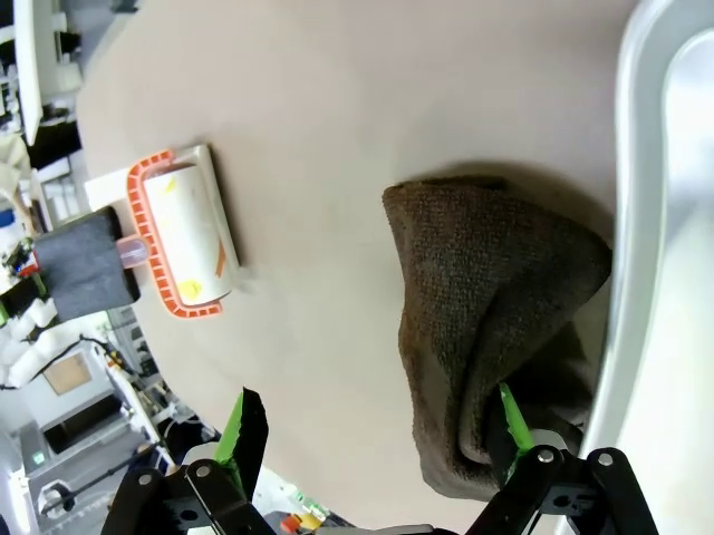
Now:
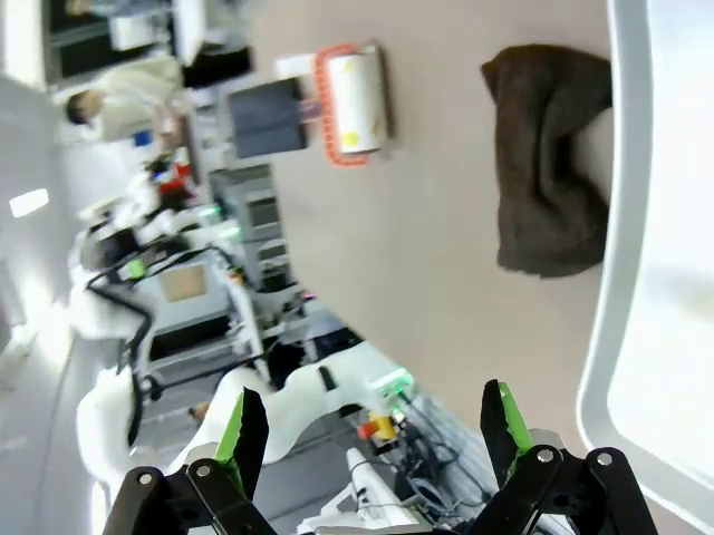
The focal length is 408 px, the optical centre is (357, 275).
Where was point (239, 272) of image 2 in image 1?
[116, 359]
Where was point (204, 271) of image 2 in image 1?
[84, 358]
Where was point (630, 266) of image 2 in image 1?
hidden
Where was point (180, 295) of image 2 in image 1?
[67, 386]
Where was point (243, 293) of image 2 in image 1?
[125, 380]
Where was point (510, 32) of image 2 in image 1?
[404, 133]
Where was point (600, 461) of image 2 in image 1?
on the gripper
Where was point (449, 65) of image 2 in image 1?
[308, 178]
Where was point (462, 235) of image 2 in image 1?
[358, 392]
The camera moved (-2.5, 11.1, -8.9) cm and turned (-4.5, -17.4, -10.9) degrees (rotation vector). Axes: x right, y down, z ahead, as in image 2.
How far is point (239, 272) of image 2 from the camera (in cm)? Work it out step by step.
Match in image 1: (116, 359)
Lens distortion: too large to triangulate
Depth by eye ~ 235.3 cm
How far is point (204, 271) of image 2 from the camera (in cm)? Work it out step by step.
Match in image 1: (84, 358)
Lens distortion: too large to triangulate
Depth by eye ~ 302.5 cm
